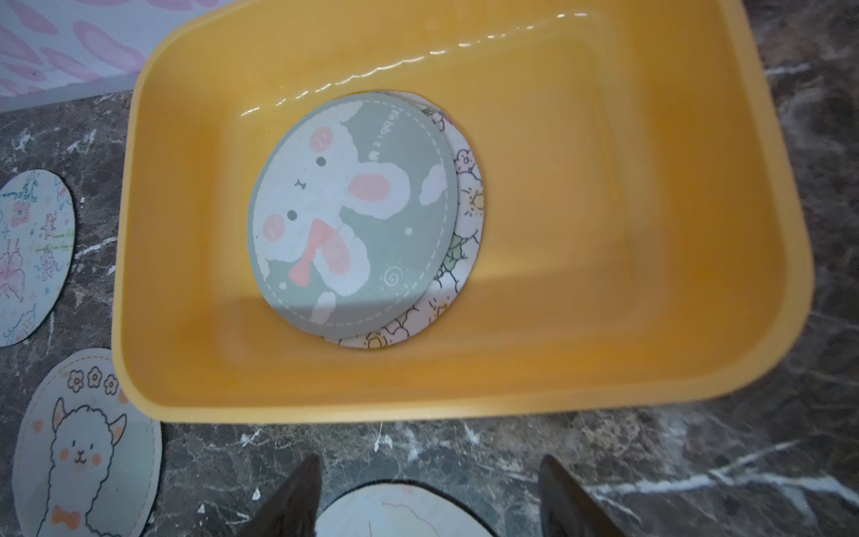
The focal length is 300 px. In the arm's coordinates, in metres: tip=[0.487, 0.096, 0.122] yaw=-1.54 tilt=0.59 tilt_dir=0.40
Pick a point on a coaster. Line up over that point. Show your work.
Coaster: pixel (353, 211)
Spot straight below the gripper: (458, 400)
Error right in the image ≈ -0.085 m
Error up in the image ≈ 0.100 m
Image right, in the arm's axes = (cos(yaw), sin(yaw)) = (cos(-1.54), sin(-1.54)) = (0.031, -1.000)
Image up, in the arm's axes = (-sin(yaw), cos(yaw)) = (1.000, 0.031)
Move = error right × image right + error up × image up = -0.085 × (0.031, -1.000) + 0.100 × (1.000, 0.031) = (0.097, 0.088) m
Goal = tip + move = (0.487, 0.096) + (0.097, 0.088) = (0.584, 0.184) m
Length of the move = √(0.097² + 0.088²) = 0.131 m
Already lined up (within 0.02 m)? 0.131 ≥ 0.02, so no
